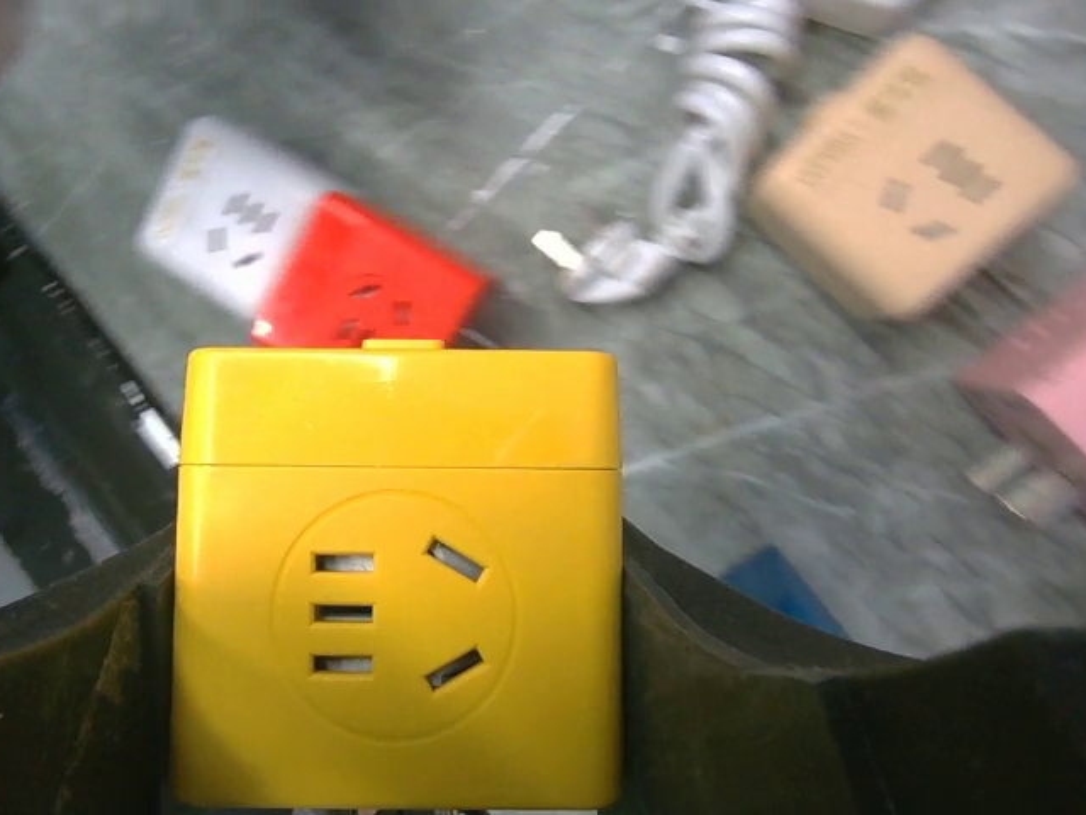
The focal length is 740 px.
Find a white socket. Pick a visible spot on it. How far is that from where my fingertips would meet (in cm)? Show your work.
Where the fingertips would meet: at (412, 496), depth ≈ 14.9 cm
White socket: at (240, 191), depth ≈ 25.3 cm
Ahead = object depth − fingertip depth = 25.3 − 14.9 = 10.4 cm
Right of the fingertips ≈ -6.4 cm
Down from the fingertips ≈ -9.2 cm
Total distance = √(ahead² + right² + down²) = √(10.4² + (-6.4)² + (-9.2)²) = 15.3 cm
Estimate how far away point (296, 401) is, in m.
0.10
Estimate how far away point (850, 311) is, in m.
0.24
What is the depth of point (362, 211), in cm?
23.7
